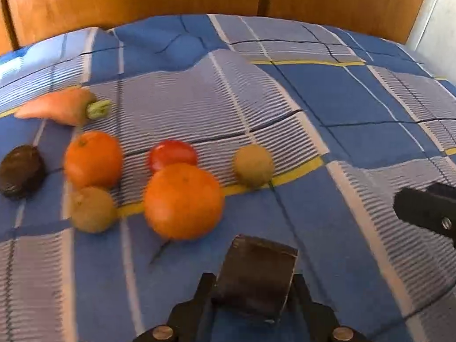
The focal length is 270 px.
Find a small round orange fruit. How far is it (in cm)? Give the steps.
Location: (183, 198)
Edge pixels: (143, 201), (223, 201)
Size in the image = 223 − 143 = 80 px
Actual size ≈ 3.9 cm
Depth = focal length × actual size ÷ size in the image = 270 × 3.9 ÷ 80 = 13.2 cm
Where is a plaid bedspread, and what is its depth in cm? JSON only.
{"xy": [355, 122], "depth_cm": 22.4}
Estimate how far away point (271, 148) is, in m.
0.184
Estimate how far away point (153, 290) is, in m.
0.123
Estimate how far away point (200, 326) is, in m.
0.083
